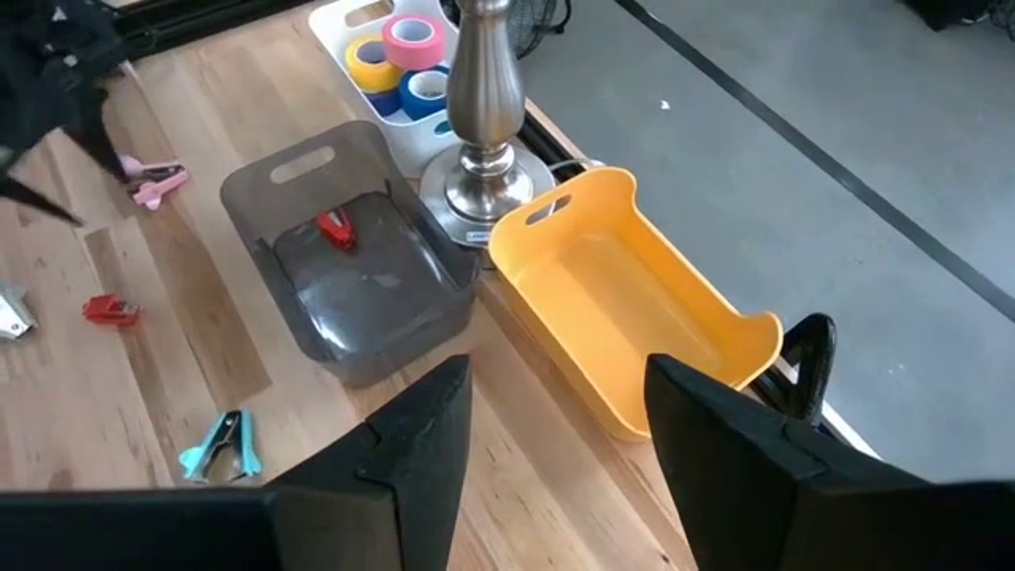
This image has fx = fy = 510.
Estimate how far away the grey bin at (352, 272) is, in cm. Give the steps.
True size ≈ 20.7 cm
Edge pixels: (303, 142), (418, 355)
Size in pixels = √((418 - 303)² + (355 - 142)²) = 242 px
Distance = focal length · true size / size in pixels = 510 · 20.7 / 242 = 43.6 cm
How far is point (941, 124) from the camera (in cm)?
186.7
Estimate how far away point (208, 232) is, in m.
0.478
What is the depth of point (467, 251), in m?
0.418
